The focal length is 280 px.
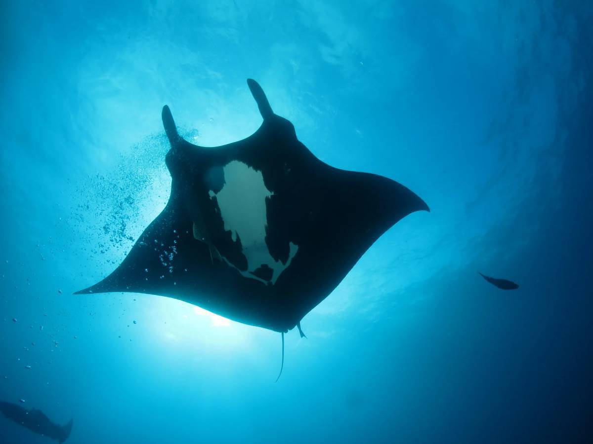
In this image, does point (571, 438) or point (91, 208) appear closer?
point (91, 208)

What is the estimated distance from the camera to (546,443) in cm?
3994

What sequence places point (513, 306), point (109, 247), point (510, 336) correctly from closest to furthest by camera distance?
point (109, 247)
point (513, 306)
point (510, 336)

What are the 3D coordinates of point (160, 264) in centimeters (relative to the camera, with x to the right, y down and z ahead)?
(-148, 46, 305)

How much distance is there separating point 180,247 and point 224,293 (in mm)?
696

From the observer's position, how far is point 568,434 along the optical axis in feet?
124

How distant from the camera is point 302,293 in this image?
9.45ft

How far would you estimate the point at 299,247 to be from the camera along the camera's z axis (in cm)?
302

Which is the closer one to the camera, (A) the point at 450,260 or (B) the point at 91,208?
(B) the point at 91,208

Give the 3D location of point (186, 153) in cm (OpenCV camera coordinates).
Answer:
(-106, -66, 269)

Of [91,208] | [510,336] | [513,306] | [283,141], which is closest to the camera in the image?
[283,141]

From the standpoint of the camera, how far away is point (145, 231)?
299 centimetres

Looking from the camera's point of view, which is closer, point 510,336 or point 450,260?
point 450,260

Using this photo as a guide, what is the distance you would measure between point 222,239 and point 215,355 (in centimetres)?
3210

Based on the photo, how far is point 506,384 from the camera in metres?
40.5

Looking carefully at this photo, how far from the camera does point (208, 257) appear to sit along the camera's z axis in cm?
300

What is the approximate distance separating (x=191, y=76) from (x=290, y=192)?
7.44 metres

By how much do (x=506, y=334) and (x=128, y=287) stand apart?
4140cm

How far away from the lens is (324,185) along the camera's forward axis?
118 inches

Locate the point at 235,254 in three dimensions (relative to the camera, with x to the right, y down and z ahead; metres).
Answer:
(-0.64, 0.35, 2.99)

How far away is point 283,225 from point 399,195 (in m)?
1.32

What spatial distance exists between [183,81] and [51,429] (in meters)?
22.9

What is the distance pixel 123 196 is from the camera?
34.9 ft
